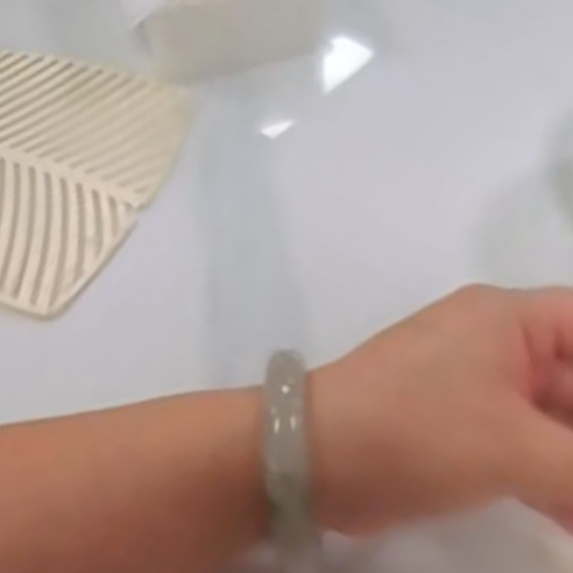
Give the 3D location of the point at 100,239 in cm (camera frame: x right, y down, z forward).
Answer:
(-8.5, -2.2, 40.8)

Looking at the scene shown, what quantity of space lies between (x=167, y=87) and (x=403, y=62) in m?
0.125

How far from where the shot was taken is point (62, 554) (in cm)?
27.6

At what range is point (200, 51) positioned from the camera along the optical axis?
1.484 ft

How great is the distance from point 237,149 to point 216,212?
0.038m

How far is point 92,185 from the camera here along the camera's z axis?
1.393 feet

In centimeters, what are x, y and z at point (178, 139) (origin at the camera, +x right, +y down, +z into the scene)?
(-5.3, -7.2, 43.8)

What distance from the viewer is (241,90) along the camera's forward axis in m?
0.454

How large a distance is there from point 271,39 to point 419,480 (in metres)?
0.267

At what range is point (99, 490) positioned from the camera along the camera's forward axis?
276 mm

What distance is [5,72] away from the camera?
0.467m

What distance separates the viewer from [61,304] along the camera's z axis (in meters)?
0.392

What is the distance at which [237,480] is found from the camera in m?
0.274

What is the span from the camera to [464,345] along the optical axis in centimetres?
27.5

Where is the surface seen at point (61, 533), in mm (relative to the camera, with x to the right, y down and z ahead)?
(-68, 74, 275)

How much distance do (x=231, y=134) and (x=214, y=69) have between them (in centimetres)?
4.2
